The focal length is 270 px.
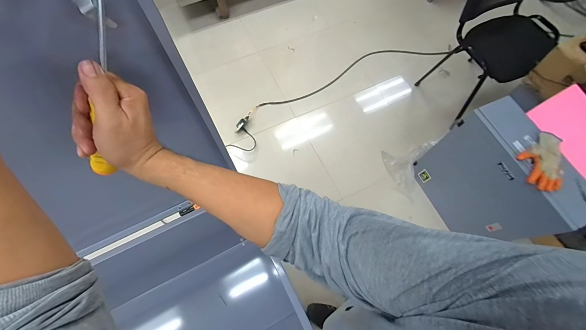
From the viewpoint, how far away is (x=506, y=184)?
1030mm

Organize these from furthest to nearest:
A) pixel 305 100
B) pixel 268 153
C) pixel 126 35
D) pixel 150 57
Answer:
pixel 305 100, pixel 268 153, pixel 150 57, pixel 126 35

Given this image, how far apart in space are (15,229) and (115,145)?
0.14 metres

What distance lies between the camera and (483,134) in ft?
3.36

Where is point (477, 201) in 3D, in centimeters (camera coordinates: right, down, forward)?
(83.8, 16.8, 121.5)

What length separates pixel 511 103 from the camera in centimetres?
102.3

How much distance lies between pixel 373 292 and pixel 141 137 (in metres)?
0.29

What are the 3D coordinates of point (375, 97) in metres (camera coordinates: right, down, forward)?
(0.560, -0.457, 1.822)

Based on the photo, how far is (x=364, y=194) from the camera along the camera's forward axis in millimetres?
1518

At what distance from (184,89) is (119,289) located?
1.83m

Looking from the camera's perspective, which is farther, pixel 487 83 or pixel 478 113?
pixel 487 83

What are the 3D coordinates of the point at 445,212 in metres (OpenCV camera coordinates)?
(0.817, 0.255, 1.438)

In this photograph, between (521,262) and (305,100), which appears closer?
(521,262)

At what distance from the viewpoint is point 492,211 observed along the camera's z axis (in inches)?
45.02

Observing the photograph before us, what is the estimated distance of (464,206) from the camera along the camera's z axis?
130.4cm

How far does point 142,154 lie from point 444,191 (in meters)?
1.47

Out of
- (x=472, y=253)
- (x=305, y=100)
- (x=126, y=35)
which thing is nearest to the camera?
(x=472, y=253)

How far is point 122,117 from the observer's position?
27.2cm

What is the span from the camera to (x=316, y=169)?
1604mm

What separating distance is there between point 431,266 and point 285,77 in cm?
184.8

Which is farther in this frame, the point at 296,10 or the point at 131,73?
the point at 296,10

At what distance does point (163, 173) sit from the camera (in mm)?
306

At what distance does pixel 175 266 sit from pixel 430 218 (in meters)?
1.71
